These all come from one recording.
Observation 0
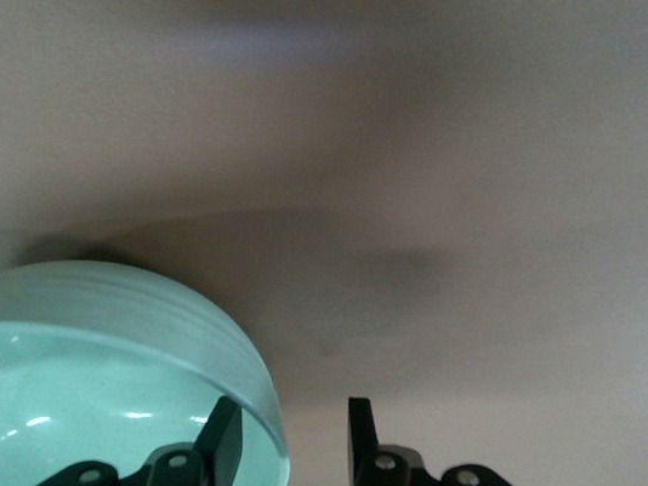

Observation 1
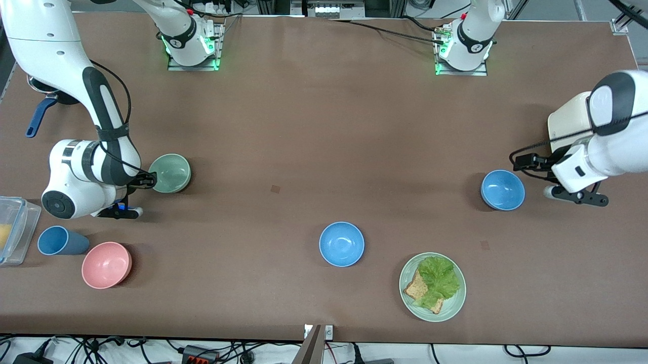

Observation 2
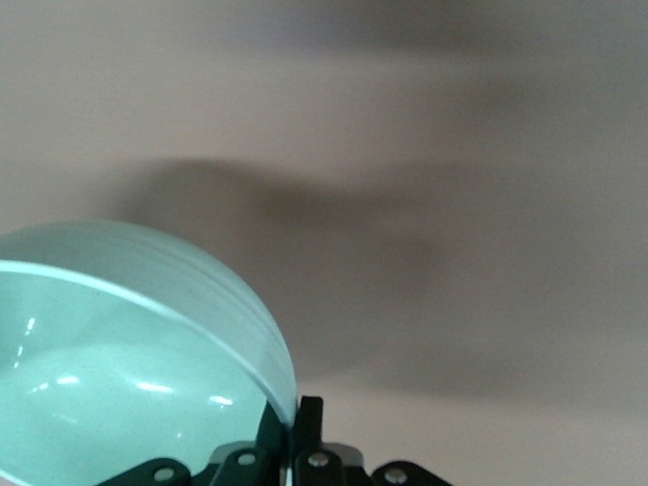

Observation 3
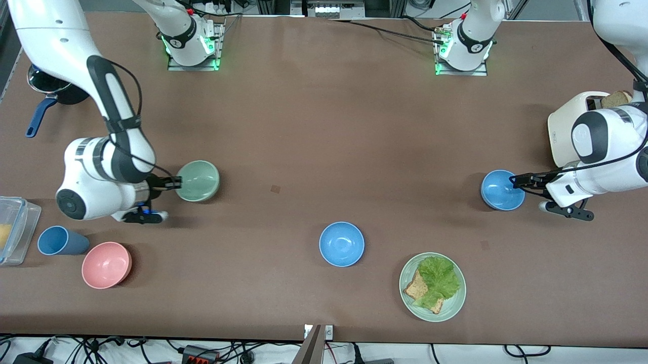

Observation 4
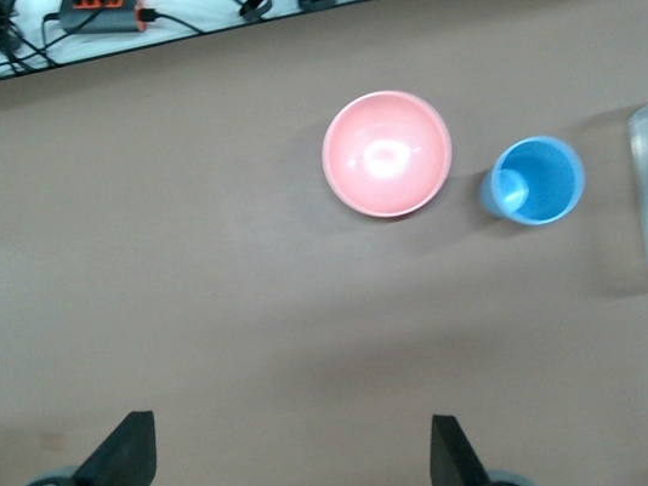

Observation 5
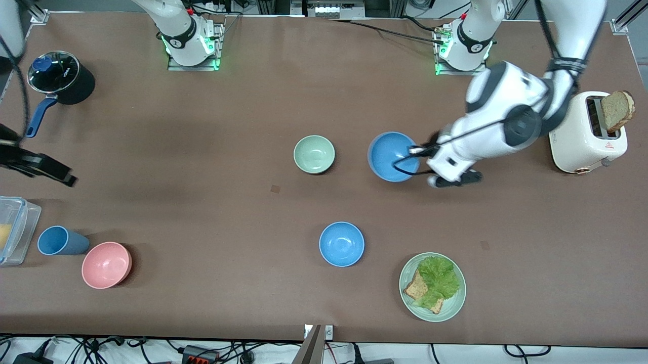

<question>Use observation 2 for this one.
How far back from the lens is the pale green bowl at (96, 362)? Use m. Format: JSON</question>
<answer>{"result_m": 0.189}</answer>
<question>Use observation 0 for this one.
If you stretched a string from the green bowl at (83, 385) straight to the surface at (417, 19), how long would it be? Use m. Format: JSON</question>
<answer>{"result_m": 0.179}</answer>
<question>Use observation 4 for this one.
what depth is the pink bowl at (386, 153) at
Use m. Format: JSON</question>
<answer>{"result_m": 0.550}</answer>
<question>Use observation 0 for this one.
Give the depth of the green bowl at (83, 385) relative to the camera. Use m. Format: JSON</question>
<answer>{"result_m": 0.187}</answer>
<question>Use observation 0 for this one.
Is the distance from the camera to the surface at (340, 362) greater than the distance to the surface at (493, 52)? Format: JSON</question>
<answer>{"result": true}</answer>
